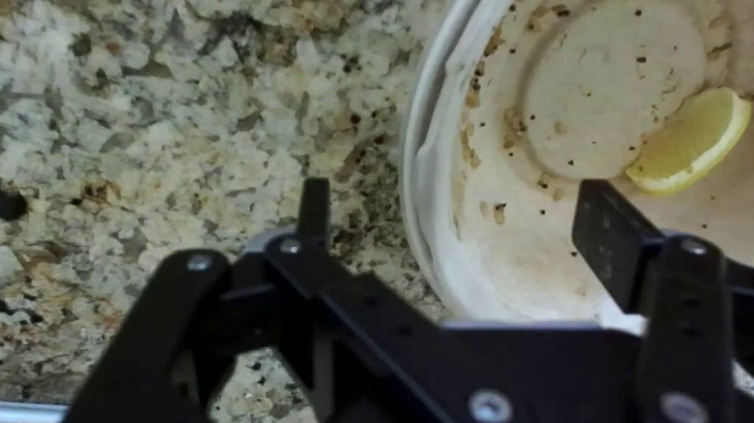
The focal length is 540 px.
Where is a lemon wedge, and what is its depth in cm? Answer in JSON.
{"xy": [689, 141], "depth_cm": 23.2}
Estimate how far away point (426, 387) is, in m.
0.072
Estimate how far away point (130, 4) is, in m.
0.199
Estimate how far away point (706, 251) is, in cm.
11.8
